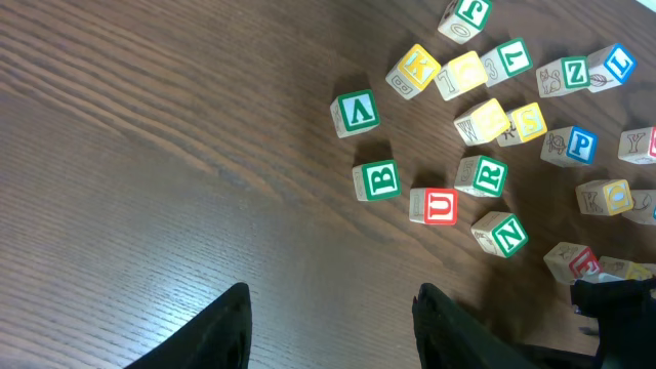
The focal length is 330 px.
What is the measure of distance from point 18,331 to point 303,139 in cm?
26.1

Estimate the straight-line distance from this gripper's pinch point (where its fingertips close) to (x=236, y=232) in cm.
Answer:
19.9

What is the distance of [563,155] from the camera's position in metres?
0.309

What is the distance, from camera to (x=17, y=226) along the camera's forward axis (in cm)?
24.8

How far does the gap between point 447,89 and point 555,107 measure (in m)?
0.130

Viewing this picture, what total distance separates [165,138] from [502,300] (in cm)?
34.2

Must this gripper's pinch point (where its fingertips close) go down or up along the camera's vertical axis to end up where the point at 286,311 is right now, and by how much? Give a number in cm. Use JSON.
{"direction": "down", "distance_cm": 7.4}

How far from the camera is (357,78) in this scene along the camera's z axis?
11.85 inches

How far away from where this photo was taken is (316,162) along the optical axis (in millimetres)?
292

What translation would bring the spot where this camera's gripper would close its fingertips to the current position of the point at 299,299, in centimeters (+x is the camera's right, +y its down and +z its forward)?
(-2.6, 6.5, 19.1)

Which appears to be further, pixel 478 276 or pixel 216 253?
pixel 478 276

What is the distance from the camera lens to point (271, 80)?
28.6 centimetres

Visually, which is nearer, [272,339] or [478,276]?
[272,339]

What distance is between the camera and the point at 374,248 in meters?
0.300

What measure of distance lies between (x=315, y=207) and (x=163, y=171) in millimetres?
127

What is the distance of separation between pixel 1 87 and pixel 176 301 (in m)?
0.209

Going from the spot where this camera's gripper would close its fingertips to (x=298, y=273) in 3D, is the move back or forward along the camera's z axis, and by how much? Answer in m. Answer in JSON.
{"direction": "forward", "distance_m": 0.192}

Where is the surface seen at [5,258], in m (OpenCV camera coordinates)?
(-0.242, 0.055, 0.246)

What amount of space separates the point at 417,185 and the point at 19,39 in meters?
0.341

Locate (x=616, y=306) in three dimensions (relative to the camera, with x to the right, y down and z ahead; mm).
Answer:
(186, 79, 215)

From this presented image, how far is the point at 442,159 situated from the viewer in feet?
1.033

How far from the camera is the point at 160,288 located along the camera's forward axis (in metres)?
0.266

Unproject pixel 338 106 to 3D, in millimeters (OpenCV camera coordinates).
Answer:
(6, -64, 269)

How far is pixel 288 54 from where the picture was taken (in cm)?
29.0

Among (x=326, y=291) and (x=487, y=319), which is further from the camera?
(x=487, y=319)
